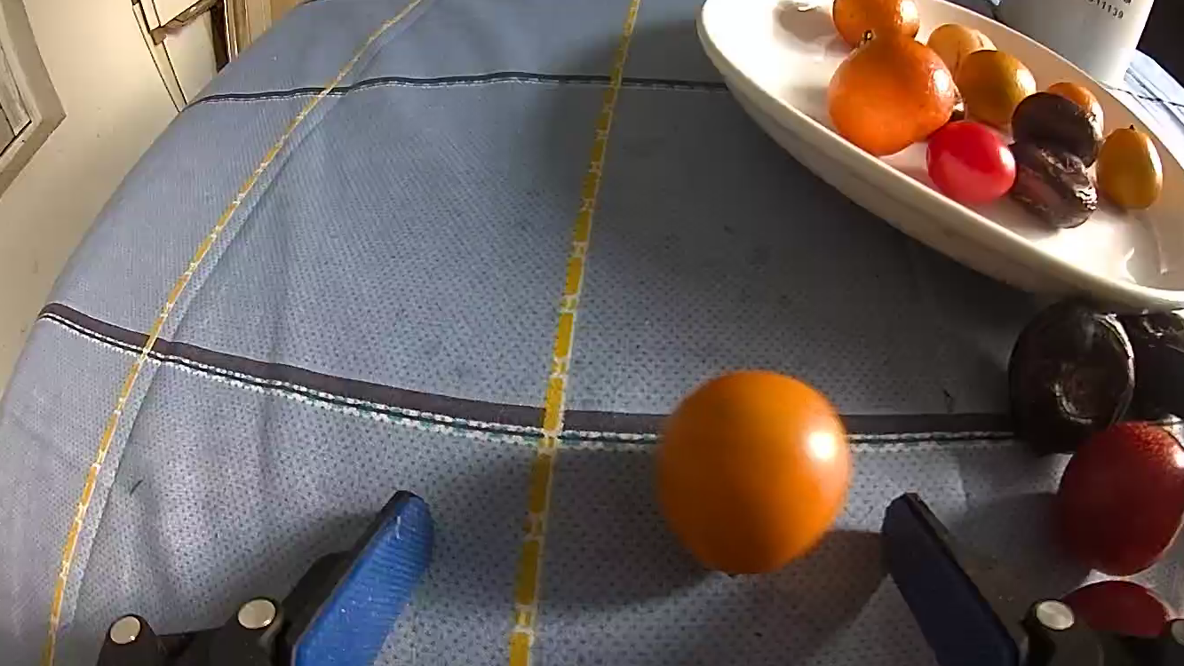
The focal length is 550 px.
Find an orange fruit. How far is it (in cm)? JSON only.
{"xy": [751, 459], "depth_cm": 8.7}
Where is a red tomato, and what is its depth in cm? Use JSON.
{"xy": [968, 158], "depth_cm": 14.9}
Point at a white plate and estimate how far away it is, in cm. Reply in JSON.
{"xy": [766, 30], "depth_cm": 22.8}
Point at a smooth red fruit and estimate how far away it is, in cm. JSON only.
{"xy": [1111, 471], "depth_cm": 9.3}
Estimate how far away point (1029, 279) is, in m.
0.12
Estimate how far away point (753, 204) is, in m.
0.17
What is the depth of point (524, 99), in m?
0.21
